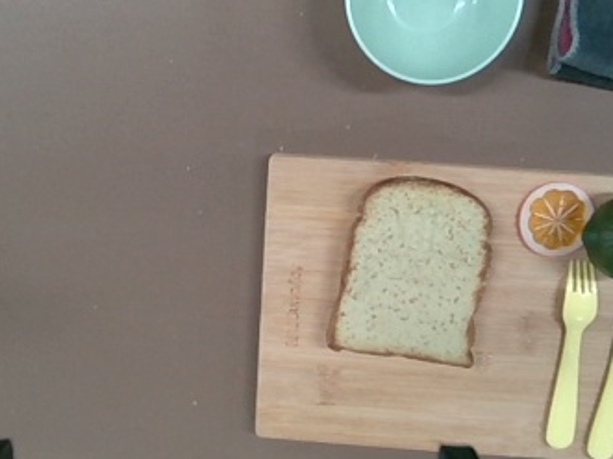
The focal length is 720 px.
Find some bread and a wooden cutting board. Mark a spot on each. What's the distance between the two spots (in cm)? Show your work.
Bread: pixel (417, 263), depth: about 54.8 cm
Wooden cutting board: pixel (319, 393), depth: about 59.5 cm
Offset in the image plane: about 13.3 cm
Depth offset = 59.5 - 54.8 = 4.7 cm
Distance = sqrt(offset in the image plane^2 + depth offset^2) = sqrt(13.3^2 + 4.7^2) = 14.1 cm
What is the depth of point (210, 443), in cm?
62.0
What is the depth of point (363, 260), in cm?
55.3
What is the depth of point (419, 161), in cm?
56.4
